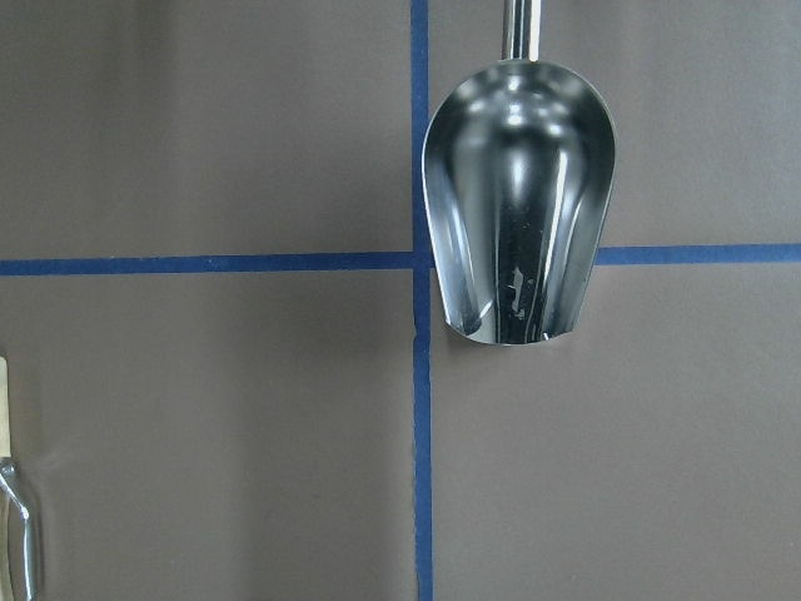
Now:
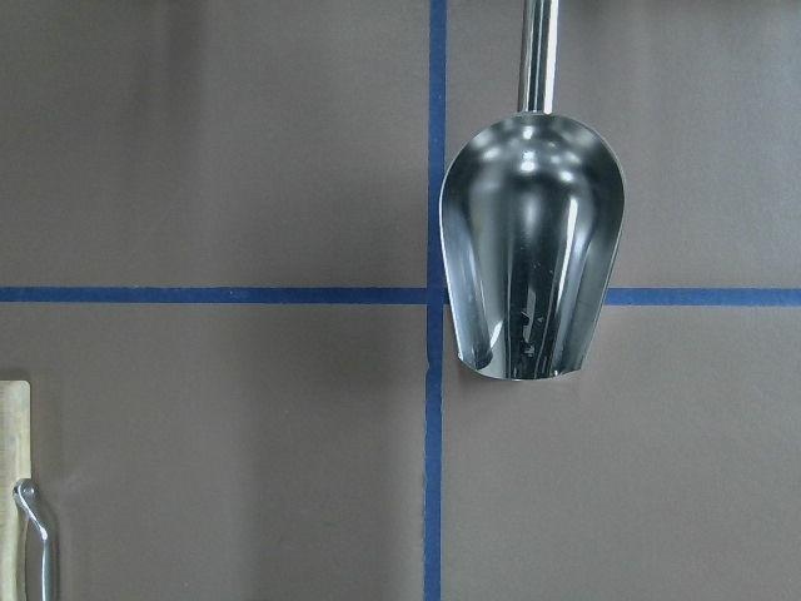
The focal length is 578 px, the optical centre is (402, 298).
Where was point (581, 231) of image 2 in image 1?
[571, 186]
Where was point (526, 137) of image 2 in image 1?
[512, 88]
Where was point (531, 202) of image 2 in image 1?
[518, 158]
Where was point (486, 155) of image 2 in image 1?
[470, 109]
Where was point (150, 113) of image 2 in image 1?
[121, 76]
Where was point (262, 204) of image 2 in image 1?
[239, 169]
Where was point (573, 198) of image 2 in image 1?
[563, 152]
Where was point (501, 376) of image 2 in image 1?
[490, 341]
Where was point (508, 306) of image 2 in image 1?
[497, 268]
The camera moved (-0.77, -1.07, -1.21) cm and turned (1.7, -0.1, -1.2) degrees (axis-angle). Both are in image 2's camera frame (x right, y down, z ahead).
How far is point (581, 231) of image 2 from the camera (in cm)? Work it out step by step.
Same point in image 1: (571, 186)
Lens distortion: small
Corrected for the turn = (571, 186) rotated by (-1.7, 0.1, 1.2) degrees = (573, 207)
Disparity in y = 207 - 231 = -24 px
Pixels from centre = 207 - 298 = -91 px
Depth = (focal length · move down - pixels from centre · move ahead) / disparity = (578 · (-1.07) - (-91) · (-1.21)) / (-24) = (-618.46 - 110.11) / (-24) = -728.57 / (-24) = 30.4 cm
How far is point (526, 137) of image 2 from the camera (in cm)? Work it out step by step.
Same point in image 1: (512, 88)
Lens distortion: small
Corrected for the turn = (512, 88) rotated by (-1.7, 0.1, 1.2) degrees = (516, 109)
Disparity in y = 109 - 137 = -28 px
Pixels from centre = 109 - 298 = -189 px
Depth = (focal length · move down - pixels from centre · move ahead) / disparity = (578 · (-1.07) - (-189) · (-1.21)) / (-28) = (-618.46 - 228.69) / (-28) = -847.15 / (-28) = 30.3 cm
